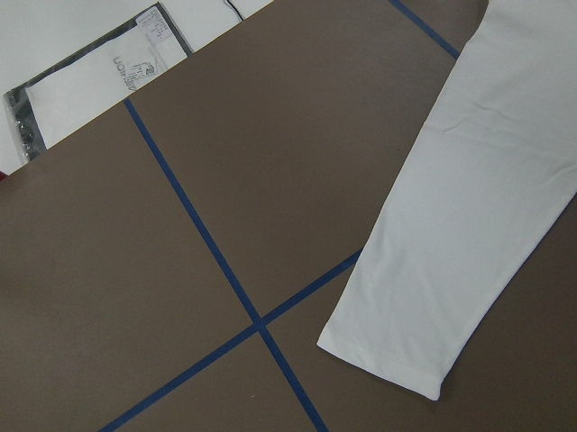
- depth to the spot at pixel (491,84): 52 centimetres
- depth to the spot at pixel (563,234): 45 centimetres
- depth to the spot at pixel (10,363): 52 centimetres
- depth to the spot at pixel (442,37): 56 centimetres
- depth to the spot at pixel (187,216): 54 centimetres
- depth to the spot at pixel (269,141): 56 centimetres
